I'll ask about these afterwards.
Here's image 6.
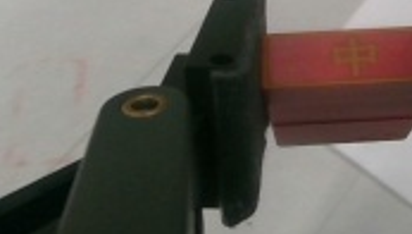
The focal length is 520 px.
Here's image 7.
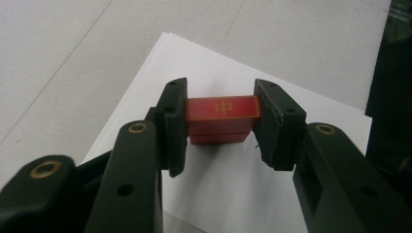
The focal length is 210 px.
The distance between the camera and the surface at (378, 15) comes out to 167mm.
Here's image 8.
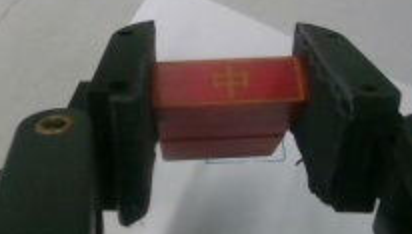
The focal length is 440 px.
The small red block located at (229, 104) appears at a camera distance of 87mm.
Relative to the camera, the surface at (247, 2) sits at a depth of 190mm.
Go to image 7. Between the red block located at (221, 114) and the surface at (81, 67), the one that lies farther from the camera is the surface at (81, 67).
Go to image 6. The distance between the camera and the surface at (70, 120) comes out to 215mm.
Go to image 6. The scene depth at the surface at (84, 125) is 214mm.
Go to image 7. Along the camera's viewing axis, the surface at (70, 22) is 154mm out.
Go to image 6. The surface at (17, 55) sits 228mm from the camera.
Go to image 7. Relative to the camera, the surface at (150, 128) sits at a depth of 77mm.
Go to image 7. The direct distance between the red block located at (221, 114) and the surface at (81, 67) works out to 114mm.
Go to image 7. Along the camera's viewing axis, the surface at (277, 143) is 81mm out.
